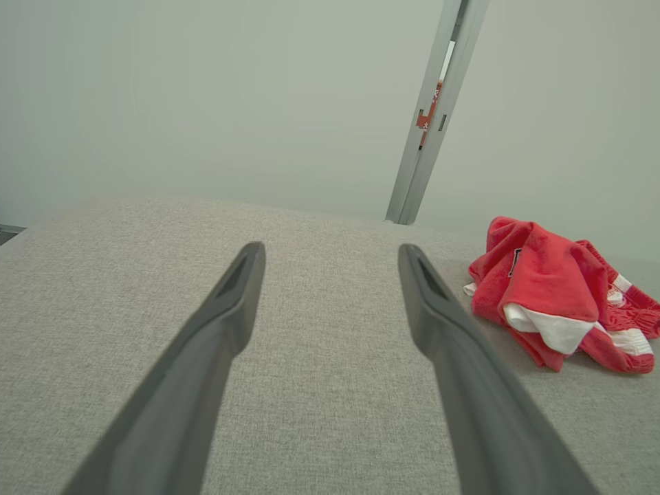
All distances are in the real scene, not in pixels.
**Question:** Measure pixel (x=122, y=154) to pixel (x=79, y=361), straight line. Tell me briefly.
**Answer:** Somewhere around 25.3 in.

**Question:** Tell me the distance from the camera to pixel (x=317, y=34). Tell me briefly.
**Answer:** 24.3 in from the camera.

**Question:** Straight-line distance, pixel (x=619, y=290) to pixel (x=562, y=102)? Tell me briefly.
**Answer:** I get 19.5 in.

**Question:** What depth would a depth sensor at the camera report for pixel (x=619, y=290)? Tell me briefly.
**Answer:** Pixel (x=619, y=290) sits about 14.8 in away.

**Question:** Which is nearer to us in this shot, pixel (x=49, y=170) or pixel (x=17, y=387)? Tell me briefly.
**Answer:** I'd say pixel (x=17, y=387).

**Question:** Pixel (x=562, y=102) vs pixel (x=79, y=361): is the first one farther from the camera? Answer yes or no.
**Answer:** yes

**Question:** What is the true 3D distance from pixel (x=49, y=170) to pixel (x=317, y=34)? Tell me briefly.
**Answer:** I get 26.2 in.

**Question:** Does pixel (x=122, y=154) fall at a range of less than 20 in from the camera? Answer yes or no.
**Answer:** no

